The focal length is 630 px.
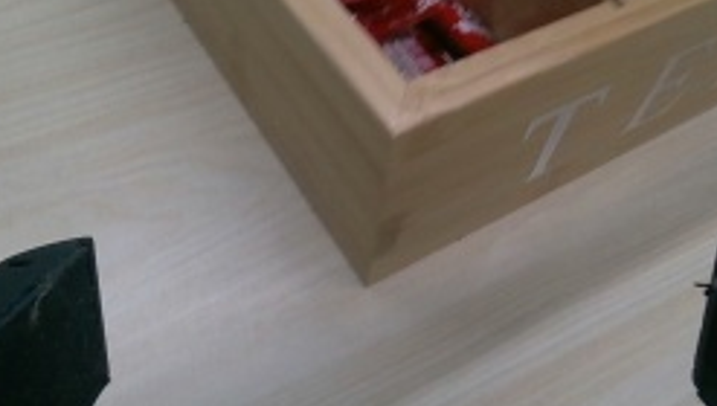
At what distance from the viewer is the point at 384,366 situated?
18.8cm

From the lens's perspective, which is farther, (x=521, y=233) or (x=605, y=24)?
(x=521, y=233)

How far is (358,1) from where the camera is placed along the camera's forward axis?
0.596 feet

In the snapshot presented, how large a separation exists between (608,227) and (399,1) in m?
0.11

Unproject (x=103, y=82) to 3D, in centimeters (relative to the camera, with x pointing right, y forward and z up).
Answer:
(-10.1, 24.8, 4.7)

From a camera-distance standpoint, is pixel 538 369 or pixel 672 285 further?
pixel 672 285

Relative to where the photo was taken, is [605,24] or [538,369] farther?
[538,369]

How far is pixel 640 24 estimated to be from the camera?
172mm

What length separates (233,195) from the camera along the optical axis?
0.722ft

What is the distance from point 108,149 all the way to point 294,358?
0.11 m

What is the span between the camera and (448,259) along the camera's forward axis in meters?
0.21

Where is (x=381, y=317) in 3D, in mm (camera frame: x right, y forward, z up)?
(7, 197, -36)

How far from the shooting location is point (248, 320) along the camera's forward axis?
193 mm

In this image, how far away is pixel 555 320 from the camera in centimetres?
20.1

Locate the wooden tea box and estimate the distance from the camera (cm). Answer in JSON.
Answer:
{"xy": [483, 131], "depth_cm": 16.6}

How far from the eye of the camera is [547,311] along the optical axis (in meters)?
0.20

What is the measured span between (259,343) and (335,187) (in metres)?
0.05

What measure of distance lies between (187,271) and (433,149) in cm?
9.3
